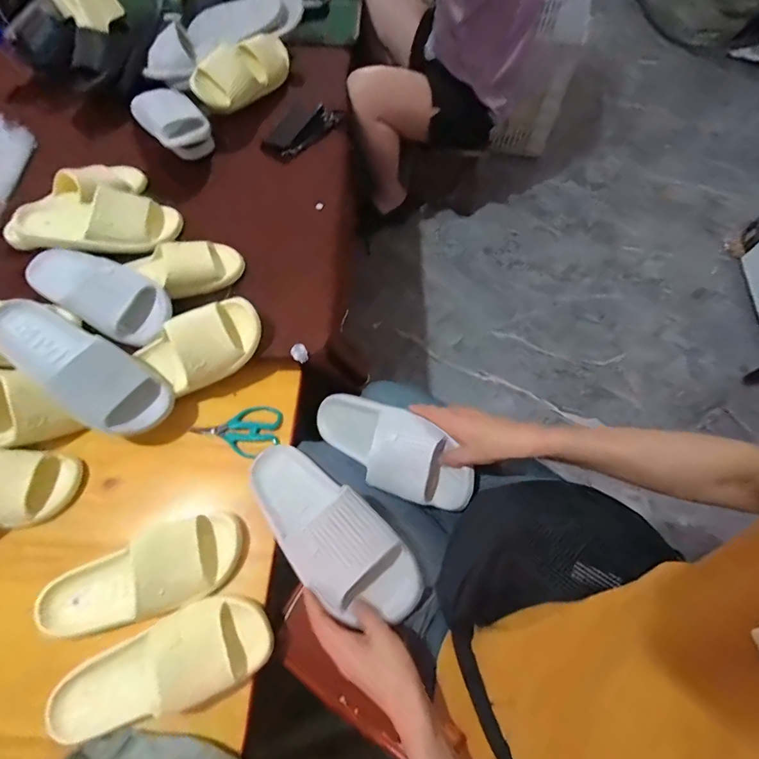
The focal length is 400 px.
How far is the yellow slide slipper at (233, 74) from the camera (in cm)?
95.5
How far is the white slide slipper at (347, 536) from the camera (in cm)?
53.2
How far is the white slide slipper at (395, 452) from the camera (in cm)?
59.2
